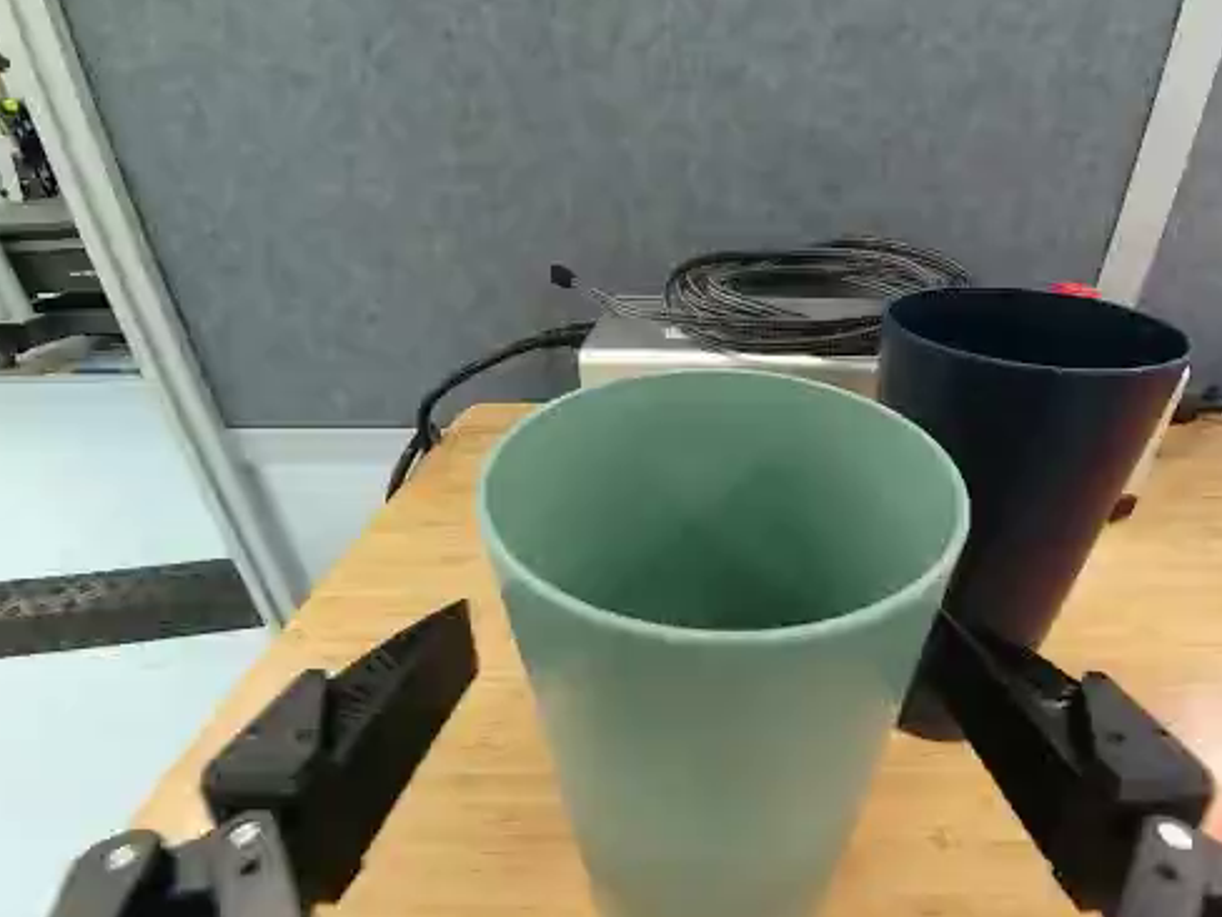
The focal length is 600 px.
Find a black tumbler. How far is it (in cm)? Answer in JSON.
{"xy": [1045, 389], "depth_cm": 15.4}
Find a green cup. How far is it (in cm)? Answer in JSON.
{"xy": [722, 547], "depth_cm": 16.7}
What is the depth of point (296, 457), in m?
0.616
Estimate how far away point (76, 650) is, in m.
1.175
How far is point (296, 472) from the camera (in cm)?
62.6
